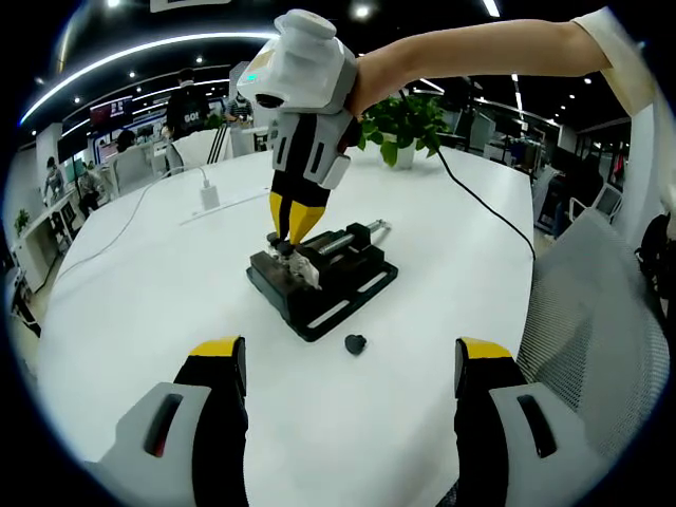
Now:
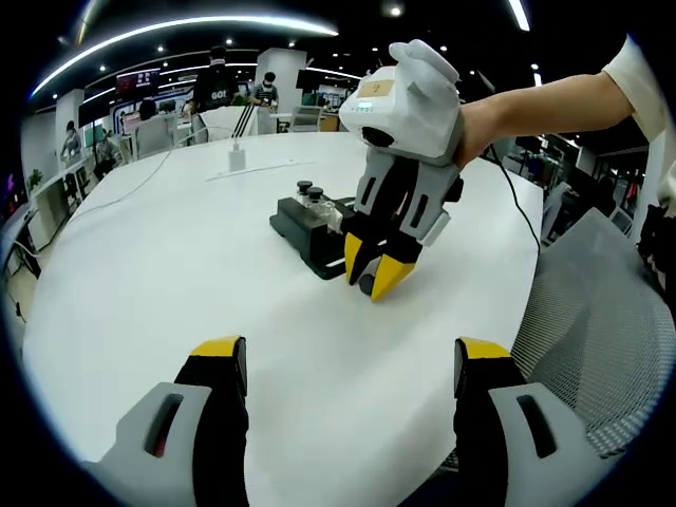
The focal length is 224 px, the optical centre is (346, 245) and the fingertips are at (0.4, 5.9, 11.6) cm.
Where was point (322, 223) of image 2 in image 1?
[298, 285]
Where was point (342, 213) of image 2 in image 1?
[317, 268]
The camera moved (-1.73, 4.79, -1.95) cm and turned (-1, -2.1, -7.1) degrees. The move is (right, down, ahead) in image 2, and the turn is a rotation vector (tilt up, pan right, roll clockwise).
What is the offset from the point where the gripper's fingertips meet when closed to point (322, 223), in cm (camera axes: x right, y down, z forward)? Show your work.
In image 1: (298, 285)
Lens distortion: small
Without the rotation = (298, 285) rotated by (1, 2.1, 7.1) degrees = (302, 275)
Disparity in y = 275 - 223 = 52 px
Pixels from centre = 275 - 245 = 30 px
Depth = (focal length × move down - pixels from centre × move ahead) / disparity = (224 × 4.79 - 30 × (-1.95)) / 52 = (1072.96 - (-58.5)) / 52 = 1131.46 / 52 = 21.8 cm
Right of the camera = (x - centre x) × depth / focal length = (322 - 346) × 21.8 / 224 = -2.3 cm
Down from the camera = (y - centre y) × depth / focal length = (223 - 245) × 21.8 / 224 = -2.1 cm
From the fingertips = (right, down, depth) - fingertips = (-2.3, -2.1, 21.8) - (0.4, 5.9, 11.6) = (-2.7, -8.0, 10.2) cm
Between the fingers? no
